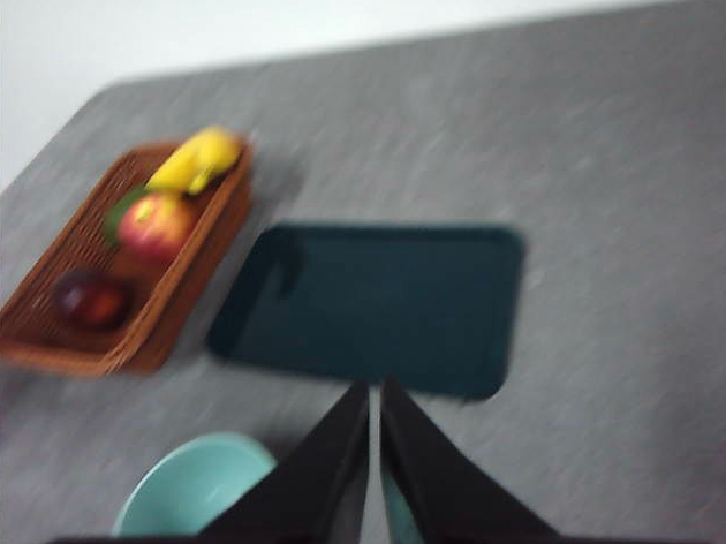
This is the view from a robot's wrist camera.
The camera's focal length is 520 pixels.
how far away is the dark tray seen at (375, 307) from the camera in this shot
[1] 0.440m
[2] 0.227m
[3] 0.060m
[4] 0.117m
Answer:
1
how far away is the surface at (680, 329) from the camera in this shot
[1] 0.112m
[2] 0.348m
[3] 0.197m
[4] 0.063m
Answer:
2
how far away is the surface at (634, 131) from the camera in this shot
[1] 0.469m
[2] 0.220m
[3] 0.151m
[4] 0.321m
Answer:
1
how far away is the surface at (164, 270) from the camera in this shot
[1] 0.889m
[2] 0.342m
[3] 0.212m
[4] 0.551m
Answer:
4
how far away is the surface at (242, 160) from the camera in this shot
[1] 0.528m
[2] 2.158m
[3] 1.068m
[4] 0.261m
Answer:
1
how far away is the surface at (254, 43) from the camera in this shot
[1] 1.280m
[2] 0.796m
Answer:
2
